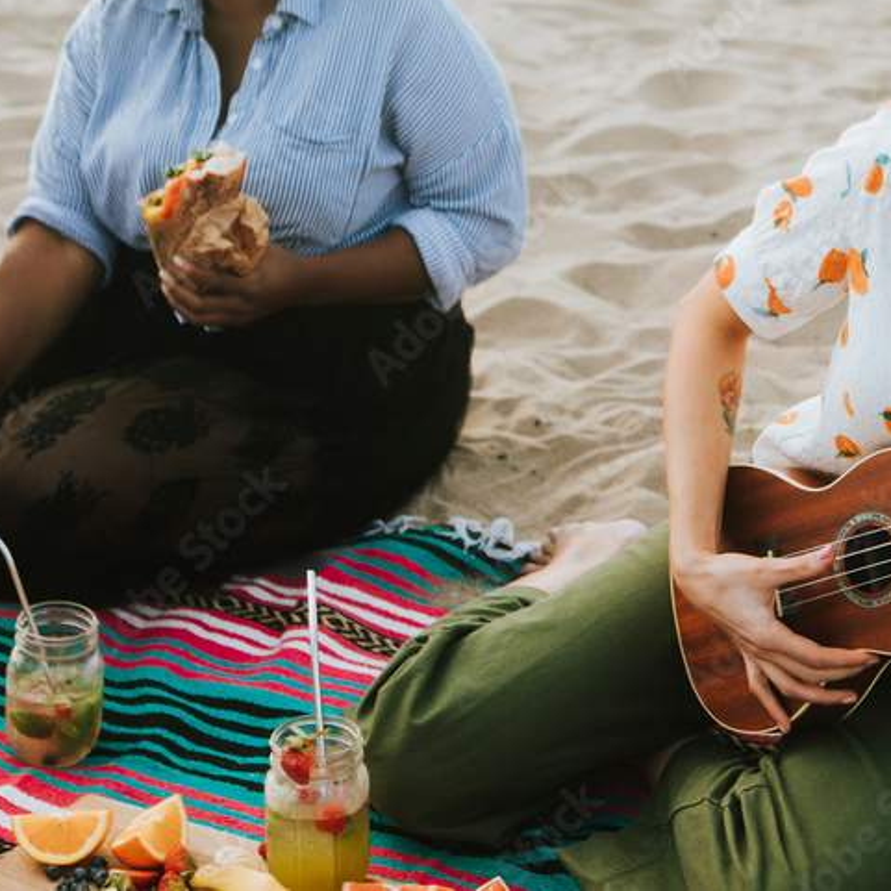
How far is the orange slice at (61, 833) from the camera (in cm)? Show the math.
Opposite edges: (12, 830), (110, 828)
Real span ≈ 12.6 cm
Apparent span = √((110 − 12)² + (830 − 828)²) = 98 px
Focal length ≈ 1510 px
Distance from the camera = focal length × real span ÷ apparent span = 1510 × 12.6 ÷ 98 = 194.1 cm
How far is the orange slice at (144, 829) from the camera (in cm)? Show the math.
Opposite edges: (116, 858), (185, 806)
Real span ≈ 11.1 cm
Apparent span = √((185 − 116)² + (858 − 806)²) = 86 px
Distance from the camera = focal length × real span ÷ apparent span = 1510 × 11.1 ÷ 86 = 194.9 cm
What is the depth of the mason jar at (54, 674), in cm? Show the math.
Opposite edges: (54, 602), (54, 765)
Real span ≈ 27.8 cm
Apparent span = 765 − 602 = 163 px
Distance from the camera = focal length × real span ÷ apparent span = 1510 × 27.8 ÷ 163 = 257.5 cm
